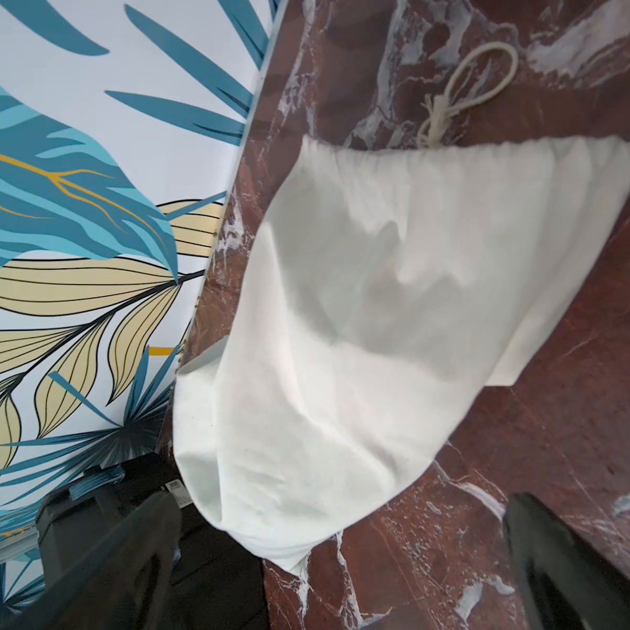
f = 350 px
- Align with the cream cloth soil bag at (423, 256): left or right?
= right
- Going 43 mm along the direction the fingers point: short of the cream cloth soil bag still?
= yes
- How far must the fingertips go to be at the knot at (440, 110), in millimeters? A rough figure will do. Digits only.
= 164
- Which way, up or down in its own camera frame, should the end effector shift to point directly at the cream cloth soil bag?
= up
